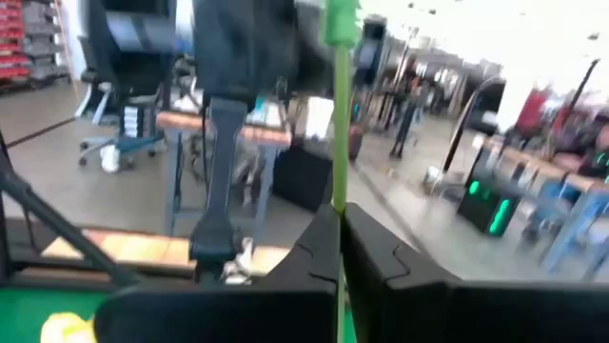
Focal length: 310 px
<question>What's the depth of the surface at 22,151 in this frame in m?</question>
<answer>Roughly 2.7 metres.</answer>
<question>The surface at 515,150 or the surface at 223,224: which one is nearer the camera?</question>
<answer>That would be the surface at 223,224.</answer>
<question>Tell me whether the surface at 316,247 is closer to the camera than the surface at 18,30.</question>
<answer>yes</answer>
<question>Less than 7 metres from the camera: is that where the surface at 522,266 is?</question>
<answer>yes</answer>
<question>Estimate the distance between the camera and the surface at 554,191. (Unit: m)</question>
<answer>The surface at 554,191 sits about 3.0 metres away.</answer>
